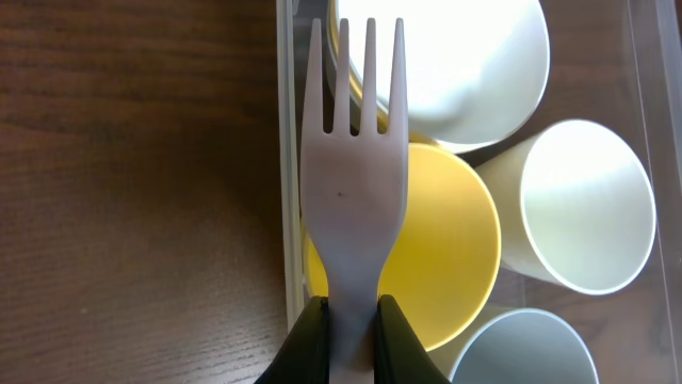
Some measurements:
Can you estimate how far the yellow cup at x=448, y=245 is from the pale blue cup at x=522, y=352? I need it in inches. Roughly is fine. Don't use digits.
three inches
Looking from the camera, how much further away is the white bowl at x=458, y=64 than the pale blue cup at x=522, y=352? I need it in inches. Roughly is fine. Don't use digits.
two inches
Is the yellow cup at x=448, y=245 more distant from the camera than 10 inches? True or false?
false
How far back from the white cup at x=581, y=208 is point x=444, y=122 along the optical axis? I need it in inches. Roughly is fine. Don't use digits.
one inch
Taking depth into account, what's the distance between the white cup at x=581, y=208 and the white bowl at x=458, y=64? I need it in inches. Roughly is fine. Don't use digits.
four inches
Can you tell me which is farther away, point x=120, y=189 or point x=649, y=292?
point x=649, y=292
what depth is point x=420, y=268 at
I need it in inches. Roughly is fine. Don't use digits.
six inches
